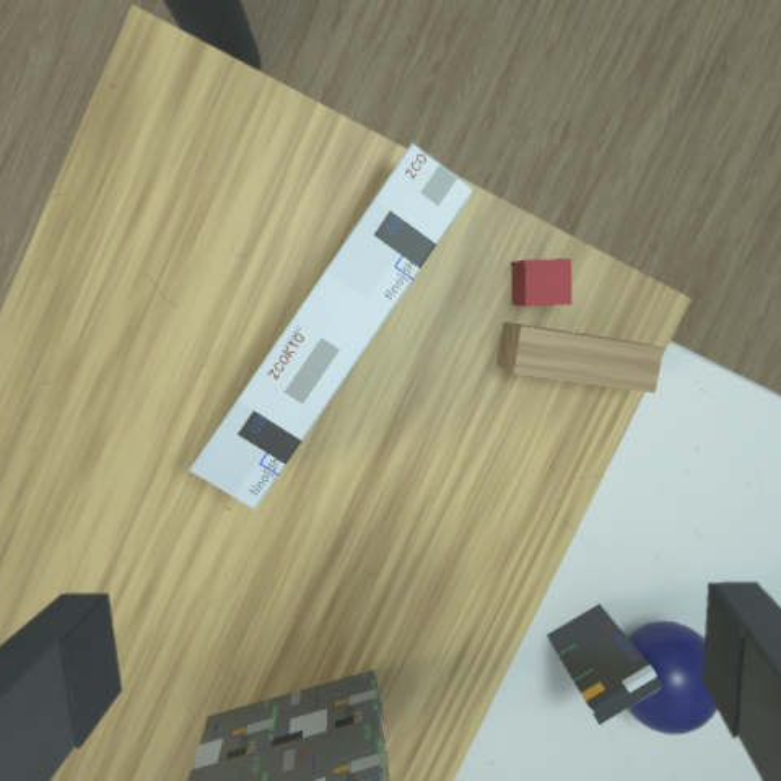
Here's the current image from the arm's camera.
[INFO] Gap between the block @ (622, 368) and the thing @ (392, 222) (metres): 0.056
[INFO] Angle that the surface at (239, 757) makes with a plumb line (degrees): 0
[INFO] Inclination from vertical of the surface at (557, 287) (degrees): 90
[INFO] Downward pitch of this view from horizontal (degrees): 81
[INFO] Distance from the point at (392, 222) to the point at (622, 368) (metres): 0.132
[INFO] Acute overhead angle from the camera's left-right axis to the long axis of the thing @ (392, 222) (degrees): 56
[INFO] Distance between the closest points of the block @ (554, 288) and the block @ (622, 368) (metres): 0.009
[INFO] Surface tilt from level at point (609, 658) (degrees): 90
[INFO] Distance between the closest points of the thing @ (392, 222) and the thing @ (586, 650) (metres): 0.178
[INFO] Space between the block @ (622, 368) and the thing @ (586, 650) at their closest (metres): 0.125
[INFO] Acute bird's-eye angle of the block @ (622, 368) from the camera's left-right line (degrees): 8
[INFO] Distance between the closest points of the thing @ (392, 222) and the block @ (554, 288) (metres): 0.041
